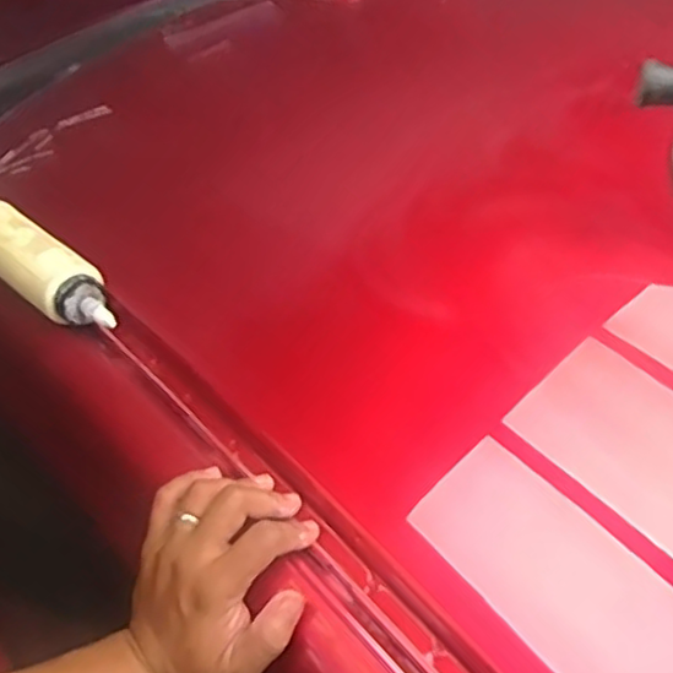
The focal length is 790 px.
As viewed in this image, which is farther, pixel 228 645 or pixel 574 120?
pixel 574 120

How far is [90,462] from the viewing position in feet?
7.80

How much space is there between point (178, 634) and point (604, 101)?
60.9cm

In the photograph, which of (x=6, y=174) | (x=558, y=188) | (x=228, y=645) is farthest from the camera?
(x=6, y=174)

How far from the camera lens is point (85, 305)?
2.066 ft

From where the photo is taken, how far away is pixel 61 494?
2.39 meters

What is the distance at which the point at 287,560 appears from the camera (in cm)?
50.7

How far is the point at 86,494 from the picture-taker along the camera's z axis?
2.39 m

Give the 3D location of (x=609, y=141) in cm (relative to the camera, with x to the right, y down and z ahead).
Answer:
(25.0, -17.8, 72.6)

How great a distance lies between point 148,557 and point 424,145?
0.45 metres

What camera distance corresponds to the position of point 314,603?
0.50 metres

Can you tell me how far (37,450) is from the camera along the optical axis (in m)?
2.32

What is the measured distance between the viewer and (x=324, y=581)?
50.9 cm

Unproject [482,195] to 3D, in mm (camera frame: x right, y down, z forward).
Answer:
(127, -123, 695)

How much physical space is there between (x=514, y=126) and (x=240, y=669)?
1.746 feet

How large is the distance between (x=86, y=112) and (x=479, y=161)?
0.68m

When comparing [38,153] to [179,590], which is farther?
[38,153]

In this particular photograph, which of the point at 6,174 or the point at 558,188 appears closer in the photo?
the point at 558,188

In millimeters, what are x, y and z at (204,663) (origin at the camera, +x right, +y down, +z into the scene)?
(-79, 194, 471)

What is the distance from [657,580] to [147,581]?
39.6 centimetres

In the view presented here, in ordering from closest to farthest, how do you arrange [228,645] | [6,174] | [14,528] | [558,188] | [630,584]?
[228,645] → [630,584] → [558,188] → [6,174] → [14,528]

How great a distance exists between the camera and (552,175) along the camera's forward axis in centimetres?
70.7

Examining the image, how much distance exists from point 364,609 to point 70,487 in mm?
2080
